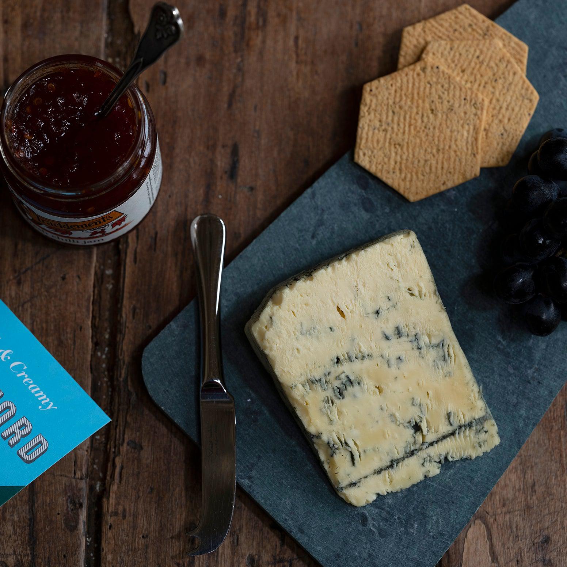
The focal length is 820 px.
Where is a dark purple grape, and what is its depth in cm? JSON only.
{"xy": [533, 194], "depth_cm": 38.8}
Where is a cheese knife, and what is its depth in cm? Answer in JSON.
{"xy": [213, 392], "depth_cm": 39.5}
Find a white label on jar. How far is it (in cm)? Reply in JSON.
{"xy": [98, 221], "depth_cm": 36.1}
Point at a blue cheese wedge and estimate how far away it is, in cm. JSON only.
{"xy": [373, 369], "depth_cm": 38.8}
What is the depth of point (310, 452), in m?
0.398
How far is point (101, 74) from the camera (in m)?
0.351
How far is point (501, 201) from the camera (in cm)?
41.8
